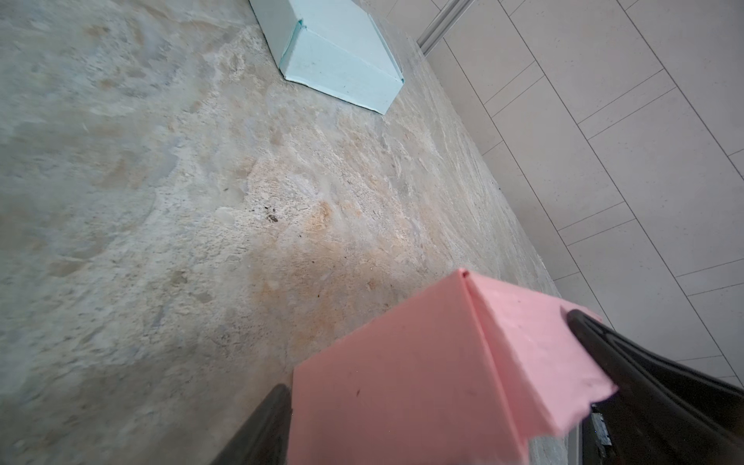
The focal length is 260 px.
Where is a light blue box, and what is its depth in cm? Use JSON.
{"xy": [329, 49], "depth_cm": 22.8}
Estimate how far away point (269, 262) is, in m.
0.149
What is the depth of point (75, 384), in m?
0.086
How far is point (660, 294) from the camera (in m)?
0.522
